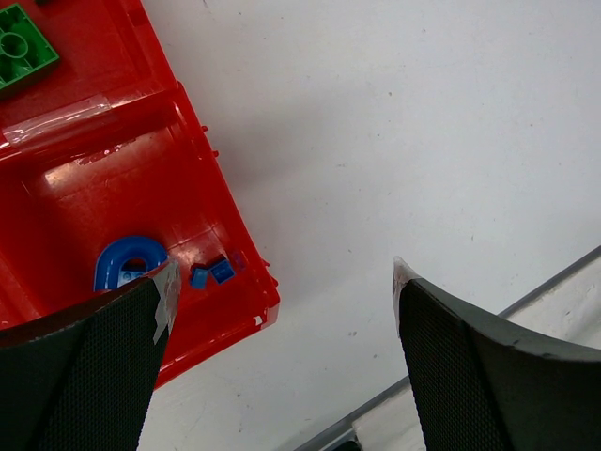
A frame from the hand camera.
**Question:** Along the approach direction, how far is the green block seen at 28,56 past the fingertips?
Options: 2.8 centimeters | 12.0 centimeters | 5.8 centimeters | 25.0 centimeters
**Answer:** 12.0 centimeters

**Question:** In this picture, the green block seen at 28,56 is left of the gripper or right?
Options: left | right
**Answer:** left

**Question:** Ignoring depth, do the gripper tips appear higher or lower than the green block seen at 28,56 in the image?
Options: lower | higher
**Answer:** lower

